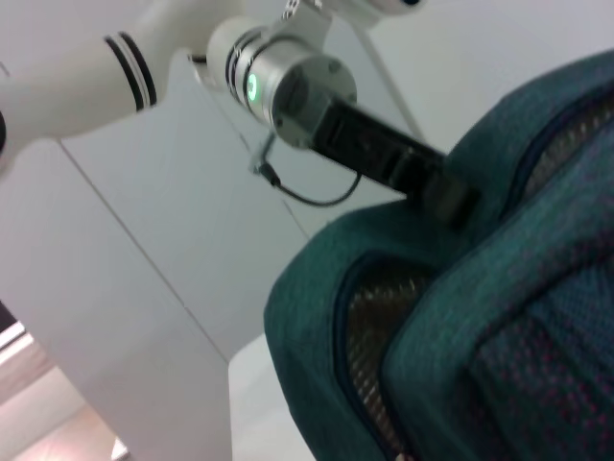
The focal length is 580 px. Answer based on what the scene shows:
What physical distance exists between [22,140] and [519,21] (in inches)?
26.08

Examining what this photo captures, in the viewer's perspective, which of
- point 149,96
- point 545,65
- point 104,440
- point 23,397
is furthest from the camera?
point 23,397

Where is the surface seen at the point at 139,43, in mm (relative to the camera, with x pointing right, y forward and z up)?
(-132, 446, 144)

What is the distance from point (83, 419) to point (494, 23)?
2912 mm

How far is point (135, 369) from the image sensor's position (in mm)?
1531

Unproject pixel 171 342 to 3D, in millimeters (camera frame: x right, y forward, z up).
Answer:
(-371, 1525, -287)

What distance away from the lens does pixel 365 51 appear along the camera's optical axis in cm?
139.5

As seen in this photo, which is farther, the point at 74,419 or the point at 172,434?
the point at 74,419

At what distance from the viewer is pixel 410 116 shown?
4.664ft

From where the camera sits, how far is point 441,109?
1.223m

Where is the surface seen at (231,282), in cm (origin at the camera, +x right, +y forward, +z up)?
(-21.1, 150.3, -13.1)

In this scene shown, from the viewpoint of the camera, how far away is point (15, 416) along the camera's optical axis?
12.189 ft

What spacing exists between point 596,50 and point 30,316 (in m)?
1.357

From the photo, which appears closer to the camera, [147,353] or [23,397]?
[147,353]

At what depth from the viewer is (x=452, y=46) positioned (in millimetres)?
1015

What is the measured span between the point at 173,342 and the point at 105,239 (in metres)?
0.320

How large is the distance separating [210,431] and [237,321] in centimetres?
33.1

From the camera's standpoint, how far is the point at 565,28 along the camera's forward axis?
0.729 metres

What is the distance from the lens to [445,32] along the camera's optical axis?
39.51 inches

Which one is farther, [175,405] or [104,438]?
[104,438]

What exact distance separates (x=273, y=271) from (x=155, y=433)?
556mm

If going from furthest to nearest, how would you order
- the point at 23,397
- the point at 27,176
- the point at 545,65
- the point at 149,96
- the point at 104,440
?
the point at 23,397 > the point at 104,440 > the point at 27,176 > the point at 545,65 > the point at 149,96

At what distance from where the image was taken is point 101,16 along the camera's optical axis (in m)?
1.299
